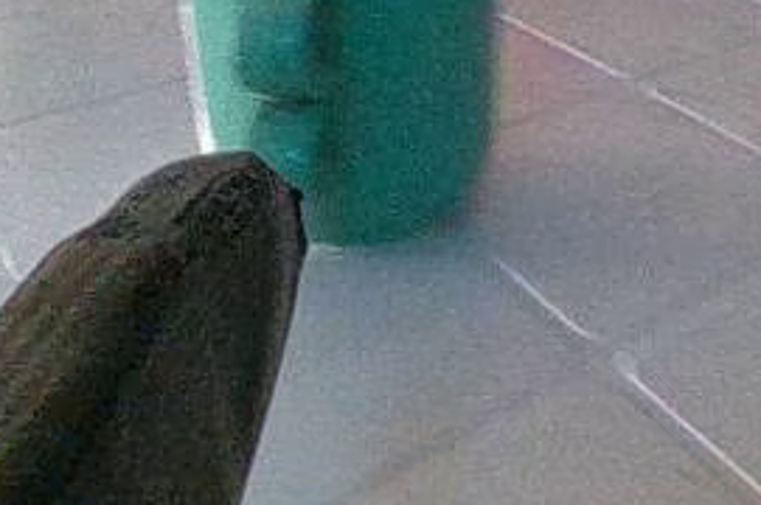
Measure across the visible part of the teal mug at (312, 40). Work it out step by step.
True size ≈ 7.0 cm
Endpoints: (195, 40), (492, 40)
Size in the image = 492 − 195 = 297 px
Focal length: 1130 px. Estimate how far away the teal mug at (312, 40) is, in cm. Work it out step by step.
Depth = focal length × true size / size in the image = 1130 × 7.0 / 297 = 26.6 cm
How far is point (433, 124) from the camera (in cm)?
27.6
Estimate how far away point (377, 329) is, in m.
0.26
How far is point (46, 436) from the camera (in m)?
0.06
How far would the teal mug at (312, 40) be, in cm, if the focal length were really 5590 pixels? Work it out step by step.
Depth = focal length × true size / size in the image = 5590 × 7.0 / 297 = 131.8 cm
